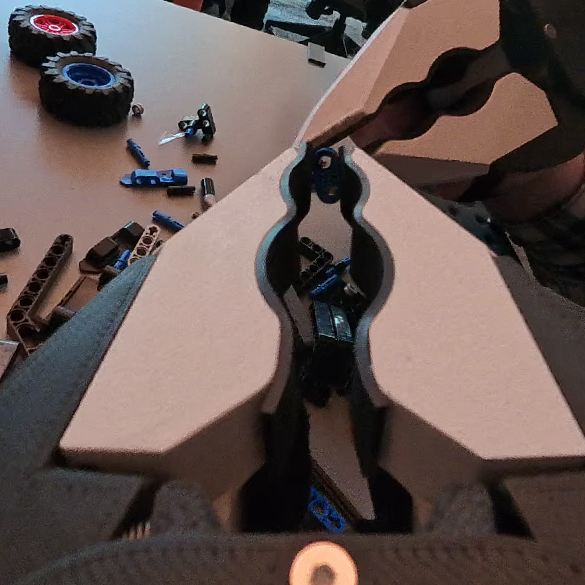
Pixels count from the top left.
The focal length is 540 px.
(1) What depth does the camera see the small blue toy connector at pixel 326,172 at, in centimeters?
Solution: 14.0 centimeters.
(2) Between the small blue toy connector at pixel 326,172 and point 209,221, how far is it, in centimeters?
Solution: 4.8 centimeters.
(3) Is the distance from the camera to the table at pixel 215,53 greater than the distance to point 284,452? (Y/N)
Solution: Y.
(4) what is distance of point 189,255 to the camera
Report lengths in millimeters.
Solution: 97 millimeters.
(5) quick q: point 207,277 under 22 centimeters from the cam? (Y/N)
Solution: Y.
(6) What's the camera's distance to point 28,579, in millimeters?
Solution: 56 millimeters.
